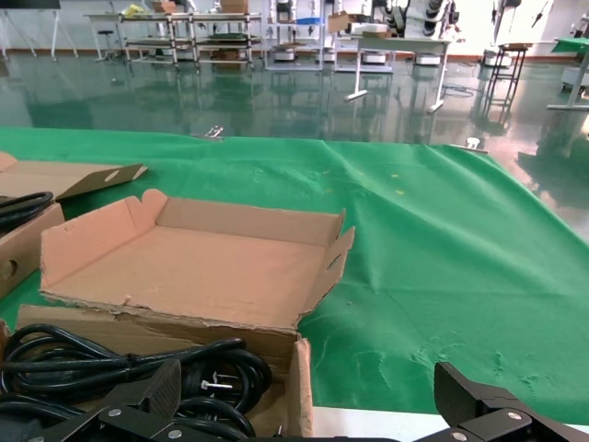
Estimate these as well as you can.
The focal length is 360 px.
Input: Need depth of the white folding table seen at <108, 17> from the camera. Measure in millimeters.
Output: 4747 mm.
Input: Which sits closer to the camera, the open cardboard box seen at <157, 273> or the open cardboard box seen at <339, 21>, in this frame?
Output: The open cardboard box seen at <157, 273>.
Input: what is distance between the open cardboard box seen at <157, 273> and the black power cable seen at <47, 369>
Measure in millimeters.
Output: 119 mm.
